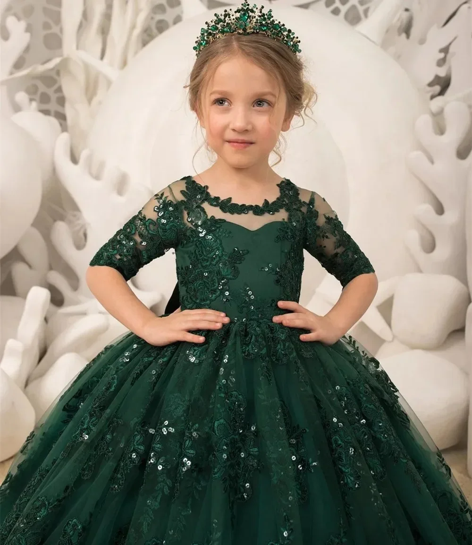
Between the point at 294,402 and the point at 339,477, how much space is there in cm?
14

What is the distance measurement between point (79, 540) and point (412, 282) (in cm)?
131

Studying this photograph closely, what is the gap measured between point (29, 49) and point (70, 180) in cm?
57

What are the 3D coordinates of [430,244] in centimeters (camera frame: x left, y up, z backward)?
(-63, 9, -204)

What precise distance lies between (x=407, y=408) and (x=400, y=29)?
56.8 inches

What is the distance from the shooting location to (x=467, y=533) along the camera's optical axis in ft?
3.87

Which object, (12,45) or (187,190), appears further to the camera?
(12,45)

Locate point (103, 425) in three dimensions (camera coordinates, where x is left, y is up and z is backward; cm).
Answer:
(23, -26, -107)

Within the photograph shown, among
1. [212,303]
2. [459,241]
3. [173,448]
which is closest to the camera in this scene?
[173,448]

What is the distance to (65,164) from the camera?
2148mm

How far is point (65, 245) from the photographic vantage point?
87.7 inches

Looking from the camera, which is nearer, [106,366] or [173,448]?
[173,448]

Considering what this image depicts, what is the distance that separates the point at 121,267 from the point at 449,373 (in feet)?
3.64

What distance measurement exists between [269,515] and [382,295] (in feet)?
3.87

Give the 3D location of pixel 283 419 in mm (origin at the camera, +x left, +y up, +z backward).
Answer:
(-76, -235, -1002)

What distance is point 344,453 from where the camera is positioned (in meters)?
1.00

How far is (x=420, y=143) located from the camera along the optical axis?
1996 mm

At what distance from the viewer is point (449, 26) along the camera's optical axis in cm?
209

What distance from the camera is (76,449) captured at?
42.1 inches

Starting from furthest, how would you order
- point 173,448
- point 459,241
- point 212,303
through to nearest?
point 459,241 → point 212,303 → point 173,448

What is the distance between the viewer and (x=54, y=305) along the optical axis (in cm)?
245

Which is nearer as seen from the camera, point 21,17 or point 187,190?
point 187,190

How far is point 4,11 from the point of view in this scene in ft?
7.14
